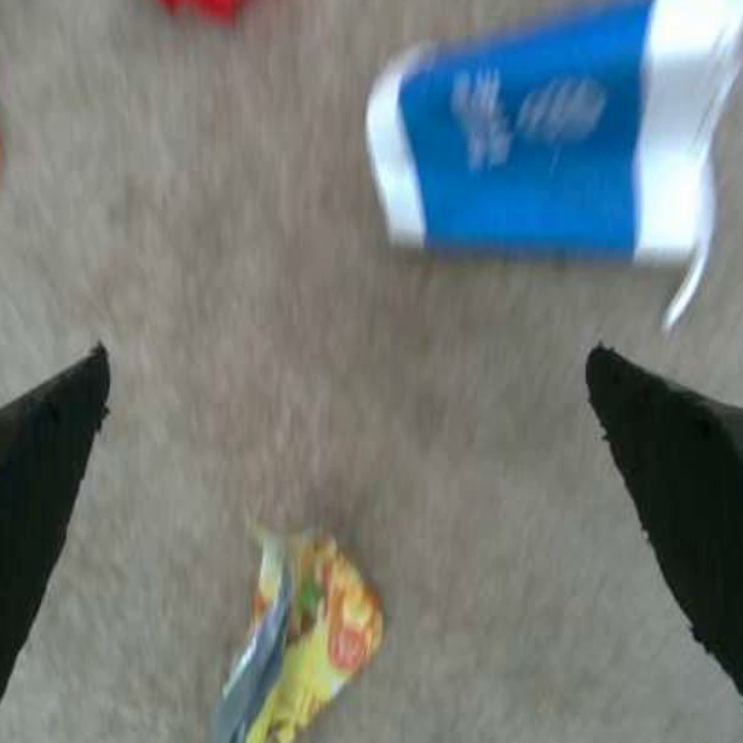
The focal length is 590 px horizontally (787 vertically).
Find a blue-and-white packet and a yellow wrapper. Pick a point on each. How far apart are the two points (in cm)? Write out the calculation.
Blue-and-white packet: pixel (557, 156), depth ≈ 19.6 cm
Yellow wrapper: pixel (303, 640), depth ≈ 22.7 cm
Gap in the image plane ≈ 15.6 cm
Depth gap = 22.7 - 19.6 = 3.1 cm
Straight-line distance = √(gap in the image plane² + depth gap²) = √(15.6² + 3.1²) = 15.9 cm
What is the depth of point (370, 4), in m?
0.27
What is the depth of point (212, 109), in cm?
28.4
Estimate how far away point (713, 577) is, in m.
0.09
